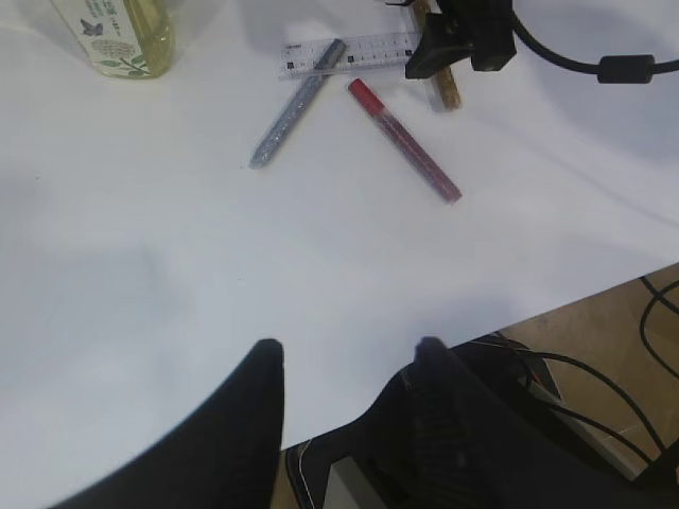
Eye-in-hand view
(1) Check whether the distance from the camera to point column 626, row 239 is below 60 centimeters. Return a boolean.
Solution: true
(2) Need depth of point column 398, row 136 from the camera. Answer in a sentence.
Solution: Point column 398, row 136 sits about 42.7 centimeters away.
(3) Estimate depth: point column 184, row 244. Answer in a sentence.
Solution: Point column 184, row 244 sits about 39.8 centimeters away.
(4) I want to know how far point column 239, row 303 is from the camera. Answer in a sentence.
Solution: That's 39.6 centimeters.
(5) Check if point column 509, row 156 is closer to camera than point column 489, row 446. Return a boolean.
Solution: false
